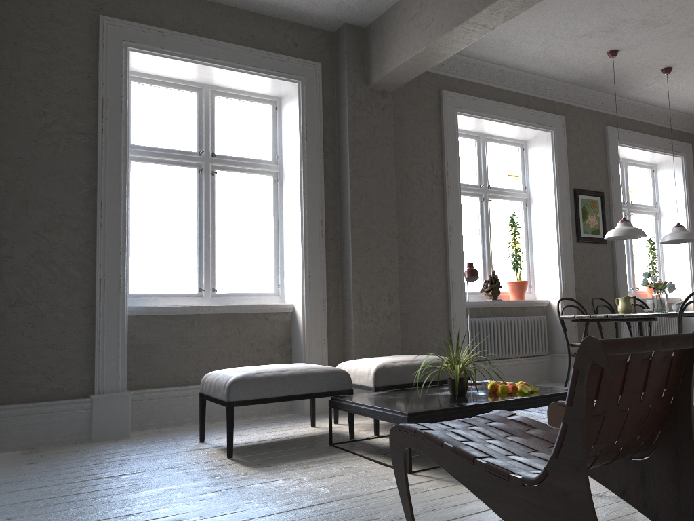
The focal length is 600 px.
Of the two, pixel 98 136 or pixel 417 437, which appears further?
pixel 98 136

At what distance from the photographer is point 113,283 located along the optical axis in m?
4.16

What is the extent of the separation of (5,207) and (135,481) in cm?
209

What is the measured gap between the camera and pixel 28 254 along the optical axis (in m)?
3.94

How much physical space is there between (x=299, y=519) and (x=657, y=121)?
24.1 feet

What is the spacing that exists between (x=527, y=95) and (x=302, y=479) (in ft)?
16.6

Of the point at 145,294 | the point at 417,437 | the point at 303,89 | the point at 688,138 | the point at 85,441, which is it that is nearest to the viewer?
the point at 417,437

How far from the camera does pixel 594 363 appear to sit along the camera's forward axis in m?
1.60

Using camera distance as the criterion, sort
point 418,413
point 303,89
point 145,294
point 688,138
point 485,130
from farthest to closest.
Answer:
point 688,138
point 485,130
point 303,89
point 145,294
point 418,413

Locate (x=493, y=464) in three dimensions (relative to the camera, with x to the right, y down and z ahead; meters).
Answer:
(0.37, 0.62, 1.82)

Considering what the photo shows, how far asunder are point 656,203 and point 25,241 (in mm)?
7594

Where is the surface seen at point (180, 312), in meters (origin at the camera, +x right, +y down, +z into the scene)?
(-1.47, 0.40, 4.59)

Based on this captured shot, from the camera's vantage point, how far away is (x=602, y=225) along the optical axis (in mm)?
7021

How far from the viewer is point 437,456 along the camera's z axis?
6.64ft

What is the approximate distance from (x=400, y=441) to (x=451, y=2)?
3259 mm

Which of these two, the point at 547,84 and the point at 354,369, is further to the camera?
the point at 547,84

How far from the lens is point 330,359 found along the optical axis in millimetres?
5018

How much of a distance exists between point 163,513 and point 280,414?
2.49 metres

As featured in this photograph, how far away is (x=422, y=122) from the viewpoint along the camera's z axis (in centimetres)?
577

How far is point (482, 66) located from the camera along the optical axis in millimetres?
6122

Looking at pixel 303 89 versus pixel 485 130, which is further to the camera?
pixel 485 130

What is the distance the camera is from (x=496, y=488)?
178cm

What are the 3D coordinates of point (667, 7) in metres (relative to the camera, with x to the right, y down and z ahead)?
(2.49, -2.14, 5.08)
